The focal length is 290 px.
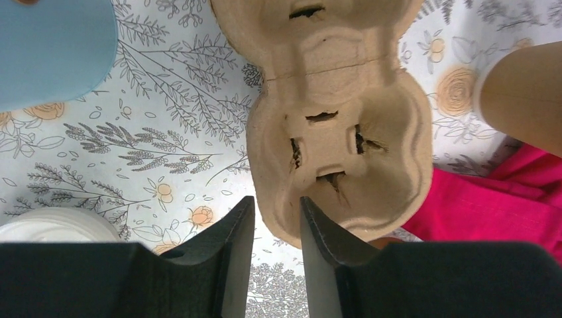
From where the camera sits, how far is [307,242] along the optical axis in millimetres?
107

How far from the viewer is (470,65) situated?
22.8 centimetres

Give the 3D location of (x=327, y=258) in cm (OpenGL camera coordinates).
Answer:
(1.1, -2.3, -6.8)

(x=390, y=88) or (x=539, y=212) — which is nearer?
(x=390, y=88)

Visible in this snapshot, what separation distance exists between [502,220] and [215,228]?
0.246 metres

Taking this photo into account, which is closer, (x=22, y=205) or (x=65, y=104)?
(x=65, y=104)

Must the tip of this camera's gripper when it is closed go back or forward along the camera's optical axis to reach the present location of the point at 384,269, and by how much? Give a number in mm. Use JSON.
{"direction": "back", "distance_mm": 112}

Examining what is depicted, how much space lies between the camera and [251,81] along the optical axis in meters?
0.214

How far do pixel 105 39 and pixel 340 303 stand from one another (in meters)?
0.206

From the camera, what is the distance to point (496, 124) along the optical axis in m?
0.221

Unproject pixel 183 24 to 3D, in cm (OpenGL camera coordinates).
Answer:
(-6.9, 9.5, -19.6)

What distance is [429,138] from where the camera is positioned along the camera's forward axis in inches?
6.46

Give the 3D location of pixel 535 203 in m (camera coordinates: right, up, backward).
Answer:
(0.197, -0.032, -0.220)

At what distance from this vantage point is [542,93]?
0.171 m

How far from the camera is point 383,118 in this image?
0.173 metres

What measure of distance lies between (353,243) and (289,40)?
103 millimetres

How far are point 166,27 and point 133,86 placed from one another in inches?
1.90

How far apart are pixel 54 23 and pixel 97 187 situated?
13.4 cm

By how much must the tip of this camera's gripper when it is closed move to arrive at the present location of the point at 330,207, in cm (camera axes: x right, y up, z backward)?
(3.3, -1.1, -3.5)

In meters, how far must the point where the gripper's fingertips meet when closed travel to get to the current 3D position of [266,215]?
0.023

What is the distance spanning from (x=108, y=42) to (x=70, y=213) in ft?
0.421

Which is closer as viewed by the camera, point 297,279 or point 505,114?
point 505,114

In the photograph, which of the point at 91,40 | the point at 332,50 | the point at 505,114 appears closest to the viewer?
the point at 332,50

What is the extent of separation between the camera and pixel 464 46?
22.3 cm

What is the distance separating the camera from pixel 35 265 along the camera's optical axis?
1.28 inches

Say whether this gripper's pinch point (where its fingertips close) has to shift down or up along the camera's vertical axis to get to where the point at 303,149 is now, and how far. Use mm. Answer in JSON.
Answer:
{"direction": "up", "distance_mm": 27}

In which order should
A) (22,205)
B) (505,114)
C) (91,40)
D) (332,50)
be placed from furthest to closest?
(22,205), (505,114), (91,40), (332,50)
